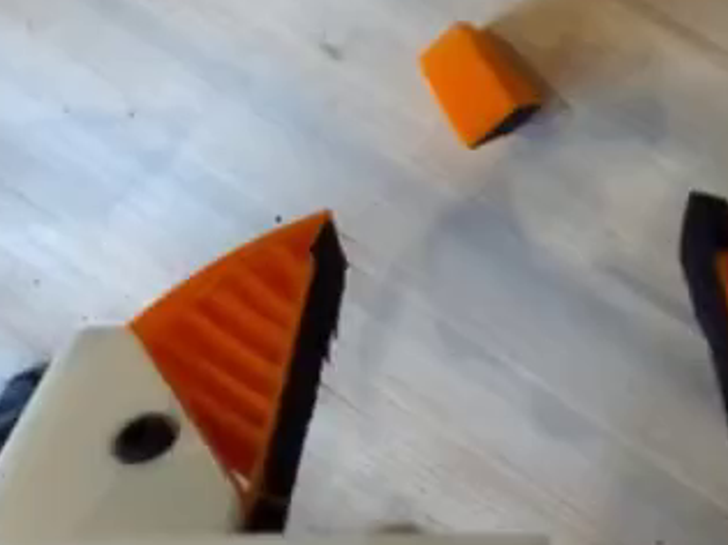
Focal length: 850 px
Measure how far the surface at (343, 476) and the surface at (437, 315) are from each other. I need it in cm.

around 8.3 centimetres

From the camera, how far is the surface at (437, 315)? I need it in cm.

around 35.3 centimetres

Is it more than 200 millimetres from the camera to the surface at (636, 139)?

yes

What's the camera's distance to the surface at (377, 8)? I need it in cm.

around 34.2 centimetres

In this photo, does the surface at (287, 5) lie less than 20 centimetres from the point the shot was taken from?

no

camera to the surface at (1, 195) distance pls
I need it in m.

around 0.400 metres

